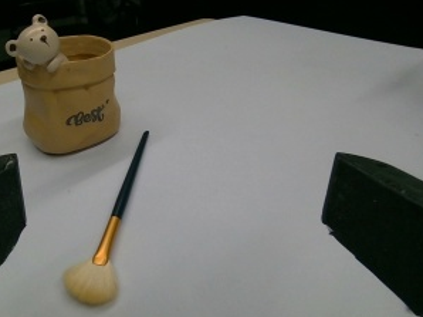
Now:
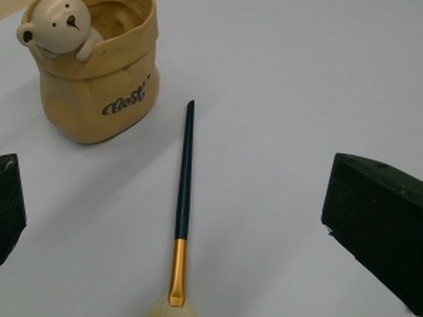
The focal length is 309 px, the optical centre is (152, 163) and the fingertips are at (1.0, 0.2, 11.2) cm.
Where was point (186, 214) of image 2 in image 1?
[125, 200]
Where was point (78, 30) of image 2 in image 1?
[48, 46]
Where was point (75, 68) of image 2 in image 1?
[46, 80]
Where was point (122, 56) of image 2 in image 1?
[83, 76]
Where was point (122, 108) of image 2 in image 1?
[84, 123]
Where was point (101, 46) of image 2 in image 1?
[66, 64]
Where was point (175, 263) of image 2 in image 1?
[105, 233]
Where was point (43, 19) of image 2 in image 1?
[24, 37]
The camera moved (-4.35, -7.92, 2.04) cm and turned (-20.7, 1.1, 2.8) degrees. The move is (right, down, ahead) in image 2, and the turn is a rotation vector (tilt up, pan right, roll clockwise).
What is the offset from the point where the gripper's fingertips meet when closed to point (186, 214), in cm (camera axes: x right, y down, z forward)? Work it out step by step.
Match in image 1: (125, 200)
Lens distortion: small
Corrected for the turn = (125, 200) rotated by (20.7, -1.1, -2.8) degrees = (117, 88)
Parallax in y = 88 − 214 = -126 px
Pixels from centre = 88 − 163 = -75 px
Depth = (focal length × move down − pixels from centre × move ahead) / parallax = (309 × (-7.92) − (-75) × 2.04) / (-126) = (-2447.28 − (-153)) / (-126) = -2294.28 / (-126) = 18.2 cm
Right of the camera = (x − centre x) × depth / focal length = (186 − 152) × 18.2 / 309 = 2.0 cm
Down from the camera = (y − centre y) × depth / focal length = (214 − 163) × 18.2 / 309 = 3.0 cm
Offset = (right, down, depth) − fingertips = (2.0, 3.0, 18.2) − (1.0, 0.2, 11.2) = (1.0, 2.8, 7.0) cm
Between the fingers? no
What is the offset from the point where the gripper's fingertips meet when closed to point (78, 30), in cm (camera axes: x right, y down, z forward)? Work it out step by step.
Match in image 1: (48, 46)
Lens distortion: small
Corrected for the turn = (48, 46) rotated by (20.7, -1.1, -2.8) degrees = (5, -104)
Parallax in y = -104 − 30 = -134 px
Pixels from centre = -104 − 163 = -267 px
Depth = (focal length × move down − pixels from centre × move ahead) / parallax = (309 × (-7.92) − (-267) × 2.04) / (-134) = (-2447.28 − (-544.68)) / (-134) = -1902.6 / (-134) = 14.2 cm
Right of the camera = (x − centre x) × depth / focal length = (78 − 152) × 14.2 / 309 = -3.4 cm
Down from the camera = (y − centre y) × depth / focal length = (30 − 163) × 14.2 / 309 = -6.1 cm
Offset = (right, down, depth) − fingertips = (-3.4, -6.1, 14.2) − (1.0, 0.2, 11.2) = (-4.4, -6.3, 3.0) cm
Between the fingers? no
